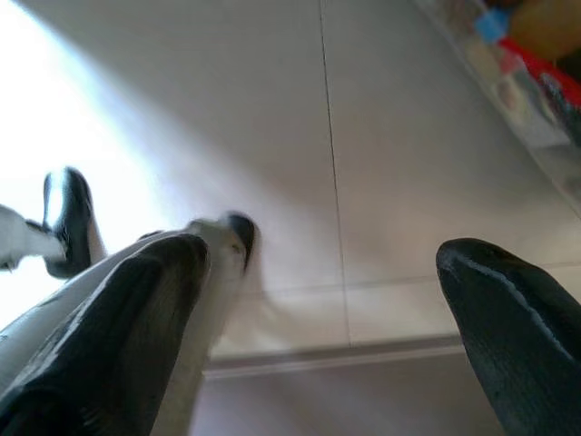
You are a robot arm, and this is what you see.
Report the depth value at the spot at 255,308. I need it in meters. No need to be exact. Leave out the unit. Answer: 0.65
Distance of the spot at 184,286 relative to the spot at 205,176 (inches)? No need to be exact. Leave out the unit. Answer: 21
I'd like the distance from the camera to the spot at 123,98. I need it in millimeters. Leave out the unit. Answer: 578
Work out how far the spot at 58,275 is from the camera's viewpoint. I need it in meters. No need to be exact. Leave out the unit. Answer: 0.62
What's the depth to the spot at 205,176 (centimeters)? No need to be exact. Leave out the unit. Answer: 61
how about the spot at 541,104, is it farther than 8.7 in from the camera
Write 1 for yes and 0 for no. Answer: 1
